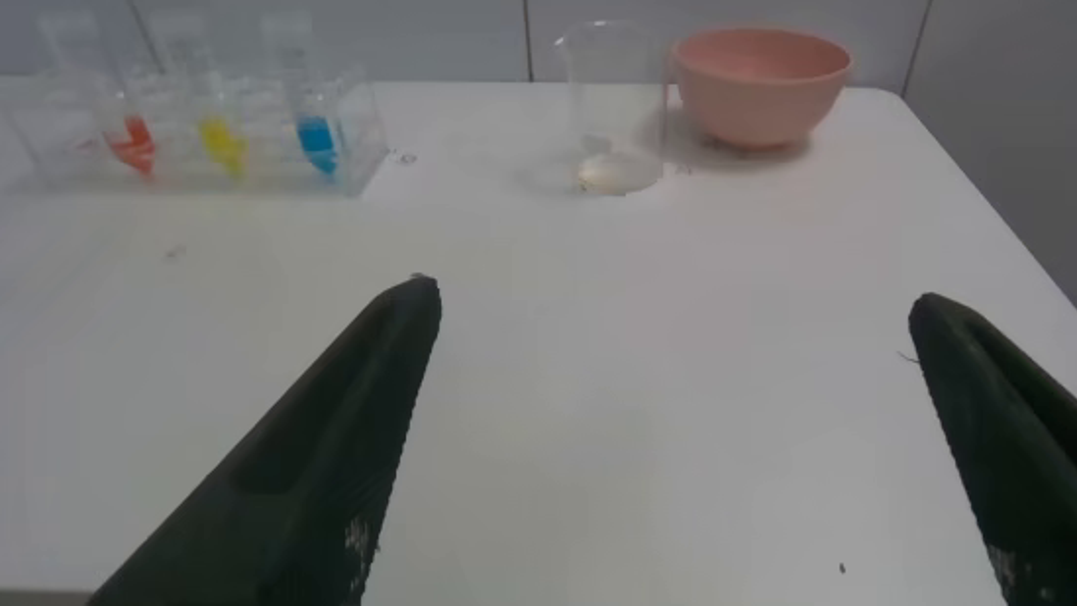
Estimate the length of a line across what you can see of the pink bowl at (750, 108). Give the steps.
Real size ≈ 12.6 cm
Opposite edges: (679, 88), (840, 88)
Size in pixels = 840 - 679 = 161 px
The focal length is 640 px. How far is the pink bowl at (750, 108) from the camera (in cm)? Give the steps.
Distance = focal length * real size / size in pixels = 640 * 12.6 / 161 = 50.1 cm
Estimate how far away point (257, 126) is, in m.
0.475
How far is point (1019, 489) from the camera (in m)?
0.086
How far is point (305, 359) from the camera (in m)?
0.348
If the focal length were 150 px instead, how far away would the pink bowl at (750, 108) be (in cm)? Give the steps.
Distance = focal length * real size / size in pixels = 150 * 12.6 / 161 = 11.7 cm
